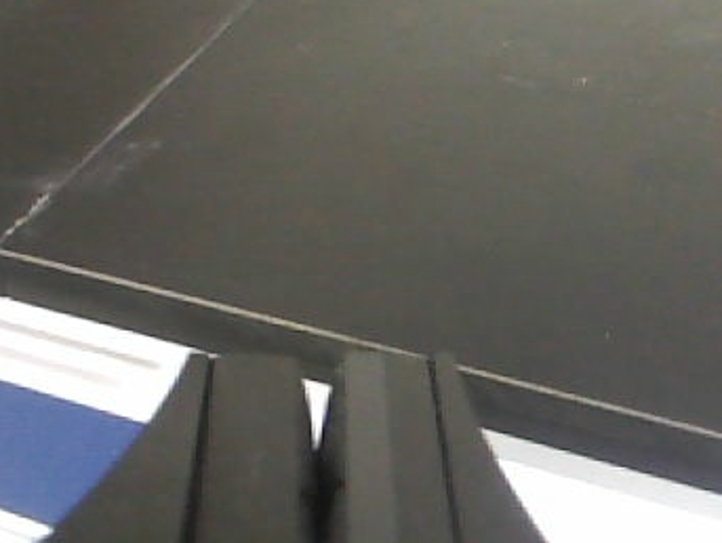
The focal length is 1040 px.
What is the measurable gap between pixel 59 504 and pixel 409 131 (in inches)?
10.21

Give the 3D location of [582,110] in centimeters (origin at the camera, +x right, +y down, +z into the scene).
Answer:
(9.0, -6.5, 42.1)

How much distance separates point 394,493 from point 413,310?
24.6 centimetres

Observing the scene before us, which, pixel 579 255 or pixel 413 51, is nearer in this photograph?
pixel 579 255

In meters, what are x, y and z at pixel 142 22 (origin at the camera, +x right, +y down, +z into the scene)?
(-0.109, -0.124, 0.507)

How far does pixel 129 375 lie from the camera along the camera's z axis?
44.3 centimetres

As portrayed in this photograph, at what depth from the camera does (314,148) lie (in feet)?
1.349

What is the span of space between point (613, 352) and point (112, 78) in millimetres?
263

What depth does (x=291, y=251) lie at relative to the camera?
1.187 feet

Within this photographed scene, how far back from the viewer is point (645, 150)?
39.8 centimetres

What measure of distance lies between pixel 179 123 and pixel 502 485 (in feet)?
1.174

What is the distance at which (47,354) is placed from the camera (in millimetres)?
451

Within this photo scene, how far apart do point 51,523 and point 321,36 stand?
279mm

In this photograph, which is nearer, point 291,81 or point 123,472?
point 123,472

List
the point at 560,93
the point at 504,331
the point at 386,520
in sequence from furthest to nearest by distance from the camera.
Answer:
the point at 560,93 → the point at 504,331 → the point at 386,520

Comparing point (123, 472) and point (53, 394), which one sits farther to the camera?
point (53, 394)

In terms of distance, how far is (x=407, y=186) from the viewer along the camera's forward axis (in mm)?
389

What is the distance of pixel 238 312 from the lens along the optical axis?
1.115 feet

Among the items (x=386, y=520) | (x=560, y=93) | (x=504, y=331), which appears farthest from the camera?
(x=560, y=93)

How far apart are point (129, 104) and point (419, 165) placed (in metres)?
0.137

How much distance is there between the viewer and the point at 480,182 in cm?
38.7

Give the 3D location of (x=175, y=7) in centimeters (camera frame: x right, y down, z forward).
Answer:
(-9.4, -13.4, 51.7)

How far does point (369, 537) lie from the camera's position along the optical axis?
0.084 metres
